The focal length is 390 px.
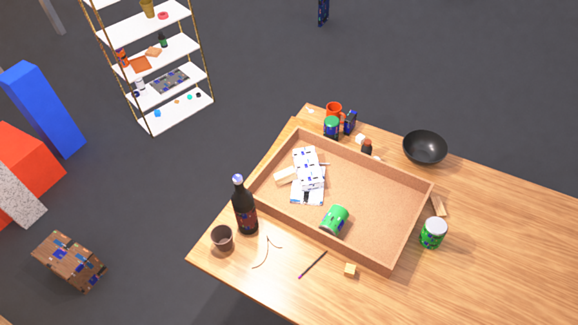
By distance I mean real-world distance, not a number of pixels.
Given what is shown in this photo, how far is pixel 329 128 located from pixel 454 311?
31.49 inches

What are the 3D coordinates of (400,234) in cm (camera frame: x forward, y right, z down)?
(140.9, 40.3, 25.9)

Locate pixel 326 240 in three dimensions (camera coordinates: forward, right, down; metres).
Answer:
(1.365, 0.129, 0.273)

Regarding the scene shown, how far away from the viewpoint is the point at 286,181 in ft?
5.088

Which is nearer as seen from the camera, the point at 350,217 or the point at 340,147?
the point at 350,217

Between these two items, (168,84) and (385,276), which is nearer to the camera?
(385,276)

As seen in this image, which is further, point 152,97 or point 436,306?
point 152,97

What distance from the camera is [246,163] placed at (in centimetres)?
256.0

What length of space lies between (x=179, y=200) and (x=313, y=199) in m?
1.180

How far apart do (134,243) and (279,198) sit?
44.75 inches

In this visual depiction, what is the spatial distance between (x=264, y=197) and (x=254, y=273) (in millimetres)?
311

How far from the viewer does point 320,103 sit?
289.3 cm

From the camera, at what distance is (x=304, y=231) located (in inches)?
55.49

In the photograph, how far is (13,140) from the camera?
2.343 metres

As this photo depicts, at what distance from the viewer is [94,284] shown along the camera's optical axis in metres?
2.067

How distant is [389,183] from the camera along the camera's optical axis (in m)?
1.552

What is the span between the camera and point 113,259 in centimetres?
216.4
